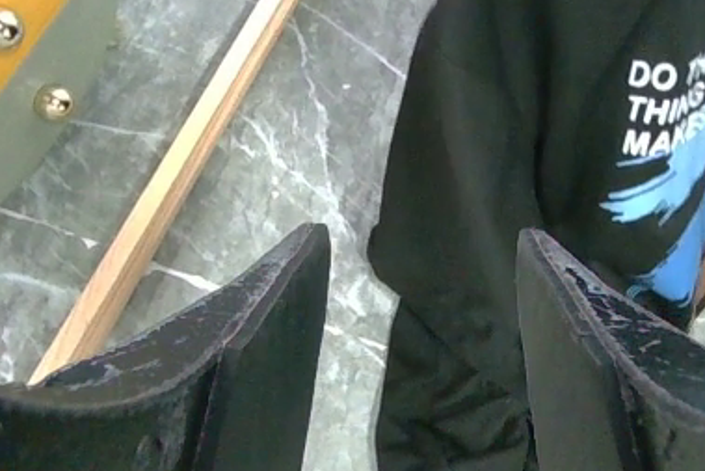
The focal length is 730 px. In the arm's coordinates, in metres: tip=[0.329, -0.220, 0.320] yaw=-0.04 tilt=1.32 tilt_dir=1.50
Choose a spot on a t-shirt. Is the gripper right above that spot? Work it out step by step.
T-shirt: pixel (685, 0)
Going straight down, the gripper lands at: (394, 410)
Offset right in the image: about 0.108 m
Offset up in the image: about 0.134 m
Image right, in the arm's axes = (cos(yaw), sin(yaw)) = (cos(-0.04), sin(-0.04)) = (0.999, -0.040)
Image up, in the arm's axes = (-sin(yaw), cos(yaw)) = (0.040, 0.999)
Move = offset right * image right + offset up * image up = 0.108 * (0.999, -0.040) + 0.134 * (0.040, 0.999) = (0.113, 0.130) m
Goal = tip + move = (0.329, -0.220) + (0.113, 0.130) = (0.442, -0.090) m
Length of the move = sqrt(0.113^2 + 0.130^2) = 0.172 m
Lined up (within 0.02 m)? 0.172 >= 0.02, so no
